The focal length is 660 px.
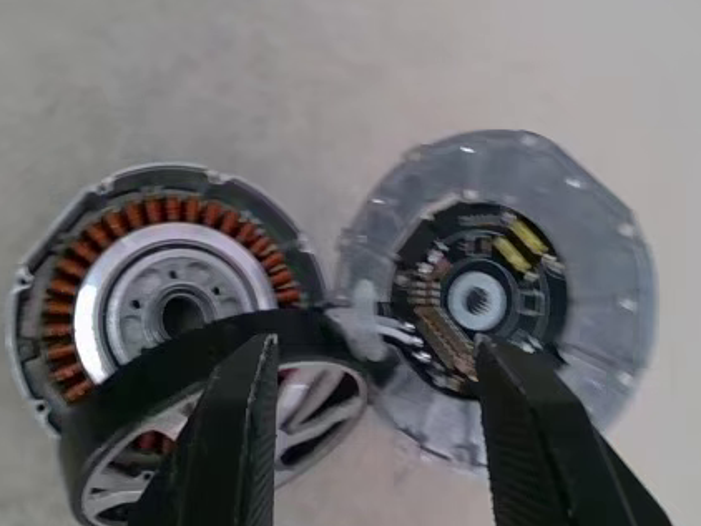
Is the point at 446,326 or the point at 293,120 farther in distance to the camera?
the point at 293,120

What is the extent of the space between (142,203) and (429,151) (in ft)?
0.268

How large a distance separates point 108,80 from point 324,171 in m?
0.084

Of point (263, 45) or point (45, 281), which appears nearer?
point (45, 281)

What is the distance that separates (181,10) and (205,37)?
0.013m

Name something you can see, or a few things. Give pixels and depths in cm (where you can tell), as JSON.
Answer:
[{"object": "lid", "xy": [500, 296], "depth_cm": 15.3}, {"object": "motor housing", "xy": [156, 287], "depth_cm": 18.1}, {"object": "spoked rotor", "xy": [165, 370]}]

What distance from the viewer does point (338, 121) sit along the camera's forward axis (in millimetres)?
256

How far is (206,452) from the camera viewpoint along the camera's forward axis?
72 mm

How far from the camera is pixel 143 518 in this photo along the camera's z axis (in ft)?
0.216

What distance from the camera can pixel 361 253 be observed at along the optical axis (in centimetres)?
15.6

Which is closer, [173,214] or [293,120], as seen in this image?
[173,214]

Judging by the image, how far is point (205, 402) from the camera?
3.10 inches

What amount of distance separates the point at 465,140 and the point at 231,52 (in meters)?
0.127

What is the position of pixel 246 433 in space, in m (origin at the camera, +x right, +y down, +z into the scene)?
(-0.012, 0.020, 0.075)

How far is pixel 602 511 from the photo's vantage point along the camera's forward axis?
68mm

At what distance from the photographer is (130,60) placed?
0.231 m

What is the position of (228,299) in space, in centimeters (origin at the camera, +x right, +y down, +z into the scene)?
(-3.5, 1.0, 18.9)

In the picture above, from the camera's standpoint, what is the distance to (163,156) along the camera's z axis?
0.742ft
